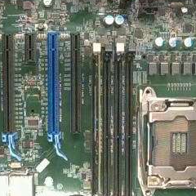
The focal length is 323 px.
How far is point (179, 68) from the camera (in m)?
0.296
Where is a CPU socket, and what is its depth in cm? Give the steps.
Position in the image: (178, 143)
Opposite edges: (178, 98), (178, 188)
Span in the image = 188 - 98 = 90 px
Real span ≈ 8.4 cm
Distance from the camera = focal length · real span / span in the image = 323 · 8.4 / 90 = 30.1 cm
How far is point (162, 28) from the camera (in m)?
0.297
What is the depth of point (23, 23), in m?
0.297
